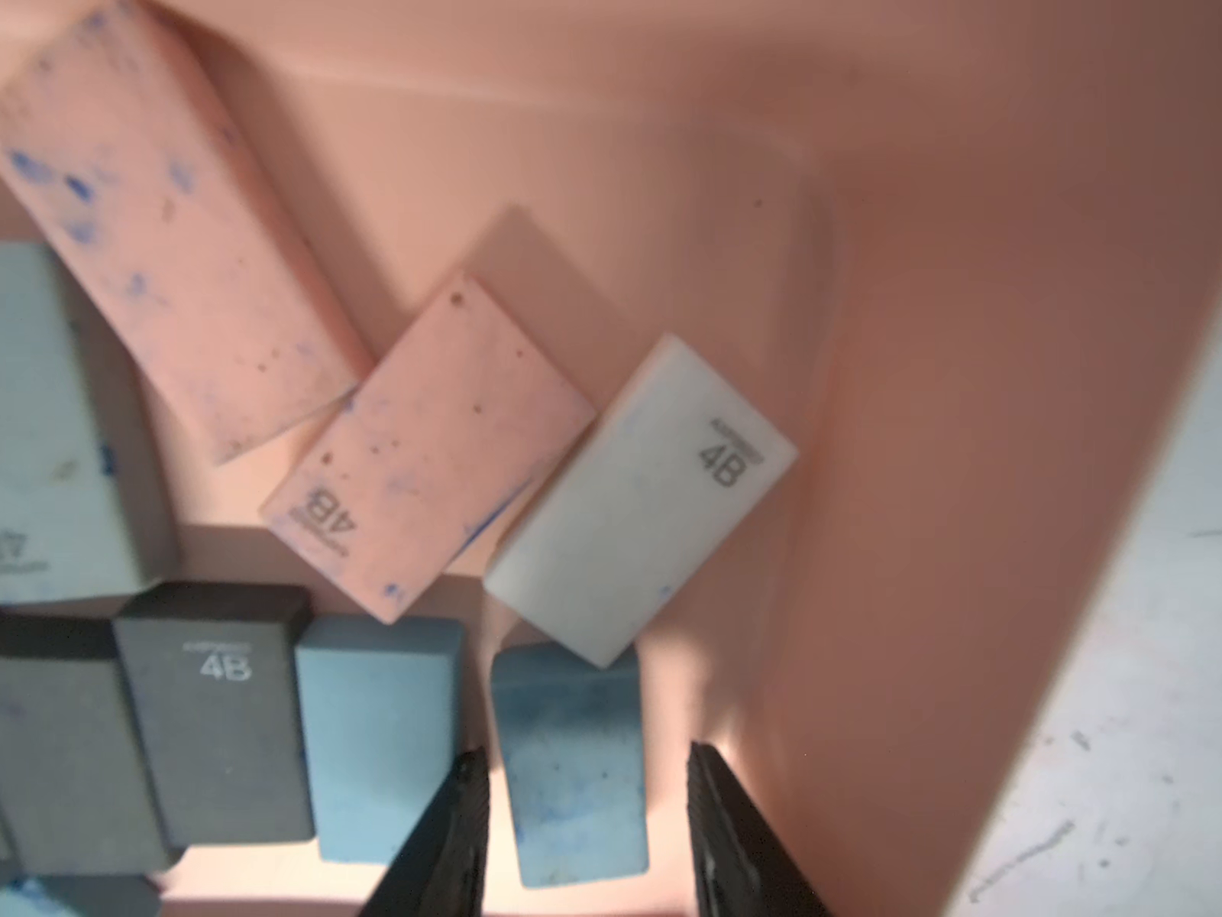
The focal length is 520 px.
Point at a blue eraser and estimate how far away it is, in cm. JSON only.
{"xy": [569, 777], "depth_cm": 9.1}
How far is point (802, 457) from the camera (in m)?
0.08
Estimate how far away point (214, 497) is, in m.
0.08
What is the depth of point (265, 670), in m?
0.08
